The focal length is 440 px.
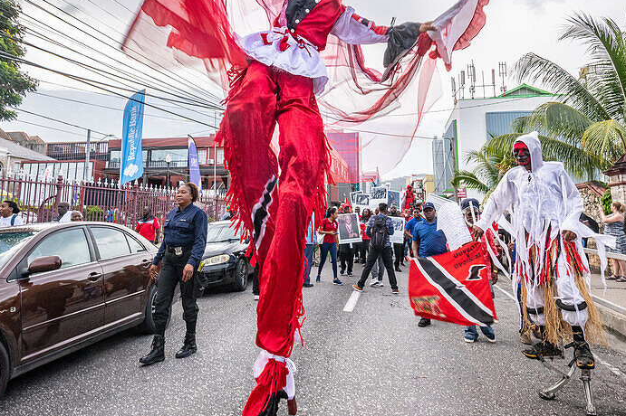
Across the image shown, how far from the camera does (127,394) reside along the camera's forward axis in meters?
3.73

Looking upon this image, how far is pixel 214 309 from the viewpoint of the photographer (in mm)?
7213

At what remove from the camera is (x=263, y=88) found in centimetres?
215

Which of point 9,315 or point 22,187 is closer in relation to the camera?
point 9,315

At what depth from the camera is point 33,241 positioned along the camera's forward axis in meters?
4.24

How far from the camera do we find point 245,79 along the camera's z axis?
2.18 metres

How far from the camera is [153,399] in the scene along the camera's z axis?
361 centimetres

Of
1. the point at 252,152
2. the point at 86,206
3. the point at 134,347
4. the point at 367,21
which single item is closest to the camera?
the point at 252,152

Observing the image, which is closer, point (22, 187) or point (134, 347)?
point (134, 347)

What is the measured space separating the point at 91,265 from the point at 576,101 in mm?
13509

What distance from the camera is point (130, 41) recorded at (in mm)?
2341

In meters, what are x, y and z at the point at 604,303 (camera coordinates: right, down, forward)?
(2.68, 0.86, 4.05)

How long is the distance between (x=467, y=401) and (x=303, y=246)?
2.38 m

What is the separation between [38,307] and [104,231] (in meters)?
1.48

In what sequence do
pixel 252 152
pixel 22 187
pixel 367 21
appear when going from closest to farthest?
pixel 252 152 → pixel 367 21 → pixel 22 187

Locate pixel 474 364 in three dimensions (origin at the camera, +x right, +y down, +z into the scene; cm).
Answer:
(160, 154, 446)

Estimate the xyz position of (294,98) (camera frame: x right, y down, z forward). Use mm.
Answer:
(-89, -560, 2209)

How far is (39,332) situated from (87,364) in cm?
76

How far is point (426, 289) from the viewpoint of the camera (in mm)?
3931

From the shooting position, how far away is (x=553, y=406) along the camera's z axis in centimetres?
341

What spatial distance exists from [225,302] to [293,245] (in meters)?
6.26

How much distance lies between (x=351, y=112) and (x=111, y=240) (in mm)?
3712

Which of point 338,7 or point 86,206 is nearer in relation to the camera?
point 338,7
